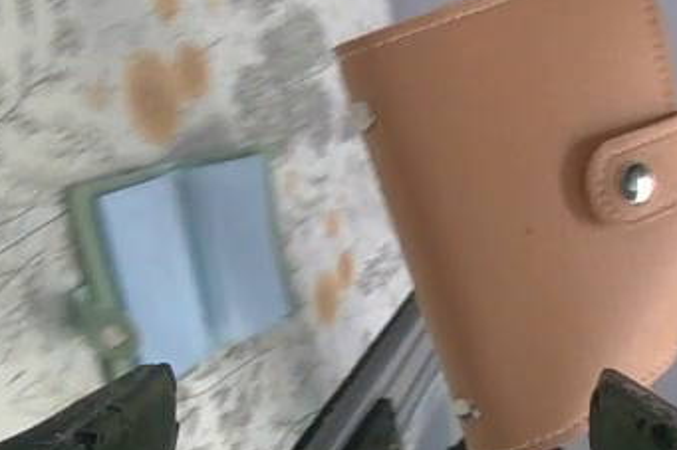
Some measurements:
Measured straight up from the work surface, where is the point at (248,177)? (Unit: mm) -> Measured up from the work surface, the point at (248,177) is at 15 millimeters.
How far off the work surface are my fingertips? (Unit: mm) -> To bring its tips level with the work surface, the hand must descend 202 millimeters.
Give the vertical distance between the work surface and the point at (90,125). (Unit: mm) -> Measured up from the work surface, the point at (90,125) is at 0 millimeters.
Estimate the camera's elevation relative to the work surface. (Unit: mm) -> The camera is 259 millimeters above the work surface.
